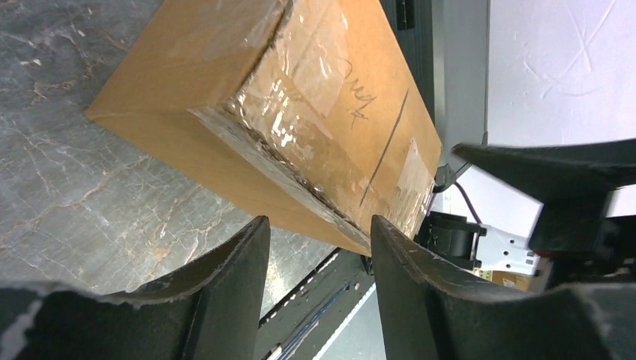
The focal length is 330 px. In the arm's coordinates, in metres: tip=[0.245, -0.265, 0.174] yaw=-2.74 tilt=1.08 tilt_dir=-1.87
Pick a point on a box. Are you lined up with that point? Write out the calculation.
Box: at (259, 90)
Spot straight below the gripper: (157, 186)
Gap right in the image ~ -0.030 m, after correcting for the viewing angle (in raw pixels, the point is right of the landing spot)
Gap up in the image ~ 0.056 m
Image right, in the arm's axes = (cos(yaw), sin(yaw)) = (cos(-2.74), sin(-2.74)) = (-0.920, -0.391)
Image up, in the arm's axes = (-sin(yaw), cos(yaw)) = (0.391, -0.920)
Move = gap right * image right + gap up * image up = -0.030 * (-0.920, -0.391) + 0.056 * (0.391, -0.920) = (0.049, -0.040) m
New position = tip + move = (0.245, -0.265) + (0.049, -0.040) = (0.294, -0.305) m
Distance to move = sqrt(0.049**2 + (-0.040)**2) = 0.063 m
Lined up (within 0.02 m)? 0.063 >= 0.02, so no
